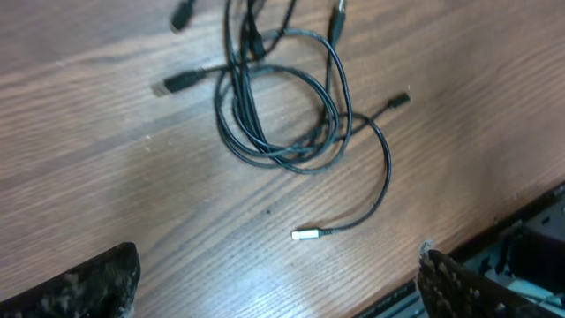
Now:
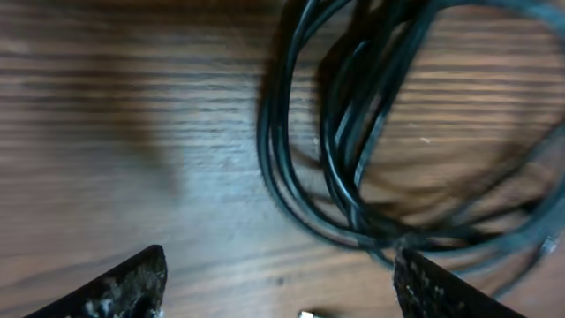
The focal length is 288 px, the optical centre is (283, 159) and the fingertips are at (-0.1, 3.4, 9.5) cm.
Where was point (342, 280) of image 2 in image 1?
[300, 202]
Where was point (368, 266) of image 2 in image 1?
[305, 187]
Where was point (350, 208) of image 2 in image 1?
[267, 149]
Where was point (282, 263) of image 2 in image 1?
[263, 198]
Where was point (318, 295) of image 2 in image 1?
[294, 217]
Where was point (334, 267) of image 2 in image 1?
[289, 194]
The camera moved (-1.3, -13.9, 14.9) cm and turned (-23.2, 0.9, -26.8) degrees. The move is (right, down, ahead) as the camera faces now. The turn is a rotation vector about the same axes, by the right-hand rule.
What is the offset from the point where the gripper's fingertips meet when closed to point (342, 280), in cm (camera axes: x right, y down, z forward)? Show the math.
Same point in image 1: (300, 202)
Lens distortion: small
Without the rotation = (300, 202) rotated by (23.2, -0.9, 26.8) degrees = (302, 90)
Disparity in y = 90 − 280 = -190 px
Pixels from centre = 90 − 159 = -69 px
Depth = (focal length × move down − pixels from centre × move ahead) / disparity = (288 × (-13.9) − (-69) × 14.9) / (-190) = (-4003.2 − (-1028.1)) / (-190) = -2975.1 / (-190) = 15.7 cm
Right of the camera = (x − centre x) × depth / focal length = (342 − 283) × 15.7 / 288 = 3.2 cm
Down from the camera = (y − centre y) × depth / focal length = (280 − 159) × 15.7 / 288 = 6.6 cm
From the fingertips = (right, down, depth) − fingertips = (3.2, 6.6, 15.7) − (-0.1, 3.4, 9.5) = (3.3, 3.2, 6.2) cm
Would the fingertips close on that exact spot? no
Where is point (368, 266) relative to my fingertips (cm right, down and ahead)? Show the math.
Same point in image 1: (305, 187)
Lens distortion: small
Without the rotation = (305, 187) rotated by (23.2, -0.9, 26.8) degrees = (314, 78)
Disparity in y = 78 − 266 = -188 px
Pixels from centre = 78 − 159 = -81 px
Depth = (focal length × move down − pixels from centre × move ahead) / disparity = (288 × (-13.9) − (-81) × 14.9) / (-188) = (-4003.2 − (-1206.9)) / (-188) = -2796.3 / (-188) = 14.9 cm
Right of the camera = (x − centre x) × depth / focal length = (368 − 283) × 14.9 / 288 = 4.4 cm
Down from the camera = (y − centre y) × depth / focal length = (266 − 159) × 14.9 / 288 = 5.5 cm
From the fingertips = (right, down, depth) − fingertips = (4.4, 5.5, 14.9) − (-0.1, 3.4, 9.5) = (4.5, 2.1, 5.4) cm
Would the fingertips close on that exact spot? no
